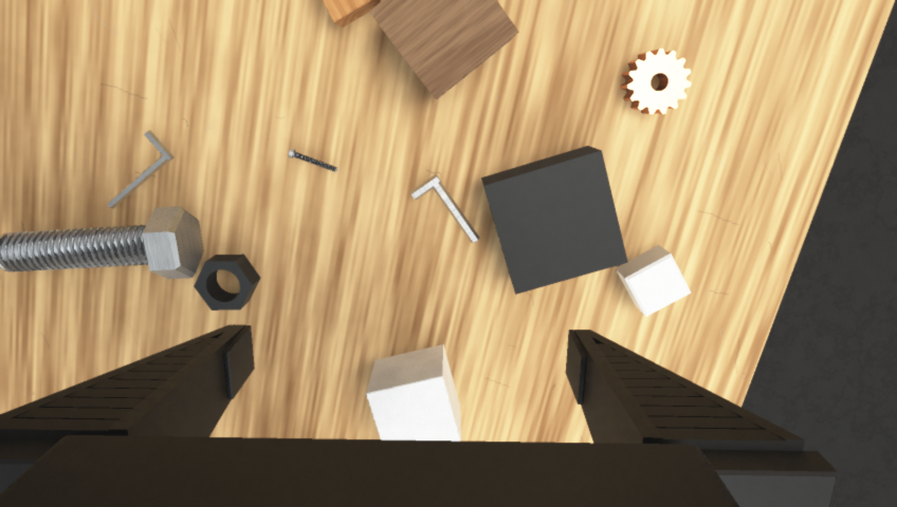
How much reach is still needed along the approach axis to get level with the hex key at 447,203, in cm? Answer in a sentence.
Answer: Along the tool axis, the hex key at 447,203 sits beyond the tool tip by 15.4 centimetres.
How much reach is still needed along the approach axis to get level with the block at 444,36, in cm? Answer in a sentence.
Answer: Along the tool axis, the block at 444,36 sits beyond the tool tip by 11.8 centimetres.
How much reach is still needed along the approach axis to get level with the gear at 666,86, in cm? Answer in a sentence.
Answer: Along the tool axis, the gear at 666,86 sits beyond the tool tip by 14.9 centimetres.
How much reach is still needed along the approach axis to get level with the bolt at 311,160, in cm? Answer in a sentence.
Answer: Along the tool axis, the bolt at 311,160 sits beyond the tool tip by 15.5 centimetres.
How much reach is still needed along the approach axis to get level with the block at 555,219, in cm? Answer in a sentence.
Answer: Along the tool axis, the block at 555,219 sits beyond the tool tip by 13.1 centimetres.
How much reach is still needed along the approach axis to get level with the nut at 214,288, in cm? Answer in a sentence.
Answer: Along the tool axis, the nut at 214,288 sits beyond the tool tip by 15.1 centimetres.
